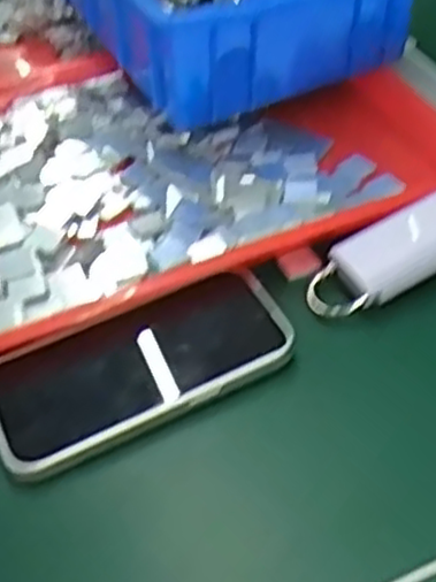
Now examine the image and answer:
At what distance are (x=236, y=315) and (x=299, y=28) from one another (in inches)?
7.83

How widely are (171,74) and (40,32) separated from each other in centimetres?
20.9

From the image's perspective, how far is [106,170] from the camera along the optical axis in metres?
0.532

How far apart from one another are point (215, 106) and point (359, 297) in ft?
0.539

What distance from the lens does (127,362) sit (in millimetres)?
413

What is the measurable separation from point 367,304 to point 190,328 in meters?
0.096

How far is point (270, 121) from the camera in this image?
0.563 m

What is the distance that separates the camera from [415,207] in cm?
44.6

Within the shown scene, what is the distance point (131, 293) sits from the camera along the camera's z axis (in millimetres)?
440

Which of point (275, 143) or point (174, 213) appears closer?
point (174, 213)

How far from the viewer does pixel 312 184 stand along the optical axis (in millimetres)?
500

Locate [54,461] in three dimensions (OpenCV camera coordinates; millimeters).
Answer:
(-74, 77, 384)

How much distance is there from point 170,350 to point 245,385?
42mm

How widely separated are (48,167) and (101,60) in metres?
0.115

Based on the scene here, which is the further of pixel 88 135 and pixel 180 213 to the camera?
pixel 88 135

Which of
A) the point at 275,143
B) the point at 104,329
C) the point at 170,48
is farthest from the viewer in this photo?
the point at 275,143

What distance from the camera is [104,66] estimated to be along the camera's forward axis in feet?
1.941

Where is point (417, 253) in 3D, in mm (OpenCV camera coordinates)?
(108, -20, 433)

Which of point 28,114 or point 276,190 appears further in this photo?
point 28,114

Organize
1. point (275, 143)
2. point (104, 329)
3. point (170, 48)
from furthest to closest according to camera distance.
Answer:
1. point (275, 143)
2. point (170, 48)
3. point (104, 329)

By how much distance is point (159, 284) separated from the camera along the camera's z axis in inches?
17.40

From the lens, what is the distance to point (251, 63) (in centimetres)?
50.0

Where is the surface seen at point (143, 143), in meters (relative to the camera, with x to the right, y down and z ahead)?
(-0.050, -0.099, 0.541)
